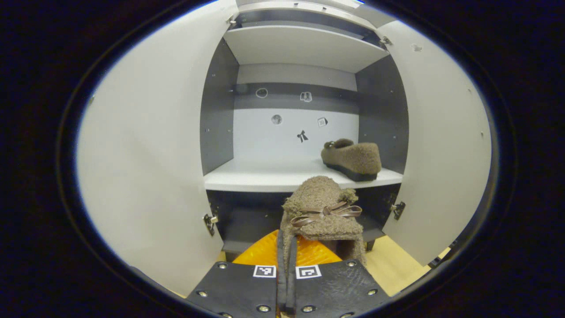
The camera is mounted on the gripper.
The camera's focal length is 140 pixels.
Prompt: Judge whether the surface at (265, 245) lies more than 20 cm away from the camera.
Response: No

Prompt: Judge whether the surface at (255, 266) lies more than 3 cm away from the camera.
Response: Yes

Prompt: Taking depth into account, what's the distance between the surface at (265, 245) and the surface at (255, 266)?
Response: That's roughly 3 cm.

